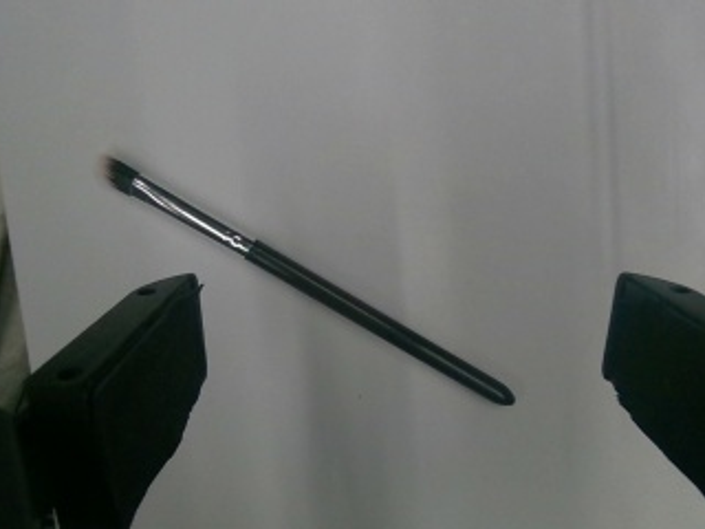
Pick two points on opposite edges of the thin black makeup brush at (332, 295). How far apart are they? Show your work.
True size: about 15.6 cm
Edges: (106, 168), (515, 399)
Apparent size = sqrt((515 - 106)^2 + (399 - 168)^2) = 470 px
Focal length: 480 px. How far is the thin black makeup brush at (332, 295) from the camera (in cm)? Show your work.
Distance from the camera = focal length * true size / apparent size = 480 * 15.6 / 470 = 15.9 cm
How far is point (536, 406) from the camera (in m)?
0.171
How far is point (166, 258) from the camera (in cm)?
15.5
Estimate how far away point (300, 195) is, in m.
0.157
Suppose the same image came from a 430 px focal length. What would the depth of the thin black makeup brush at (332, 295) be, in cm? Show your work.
Distance from the camera = focal length * true size / apparent size = 430 * 15.6 / 470 = 14.3 cm
